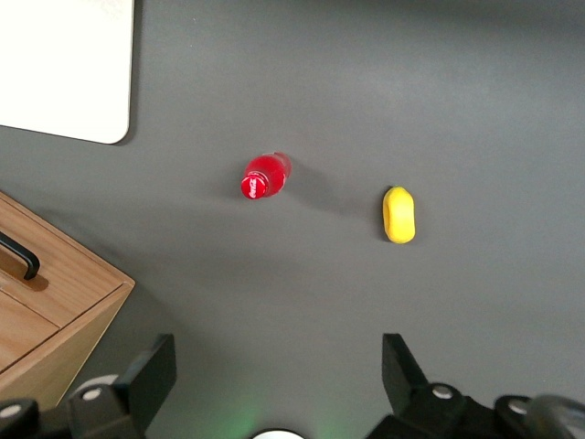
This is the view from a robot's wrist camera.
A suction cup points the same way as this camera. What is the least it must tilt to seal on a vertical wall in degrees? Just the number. 75
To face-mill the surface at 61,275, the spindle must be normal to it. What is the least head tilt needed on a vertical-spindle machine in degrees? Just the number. 90
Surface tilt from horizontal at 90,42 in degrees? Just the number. 1
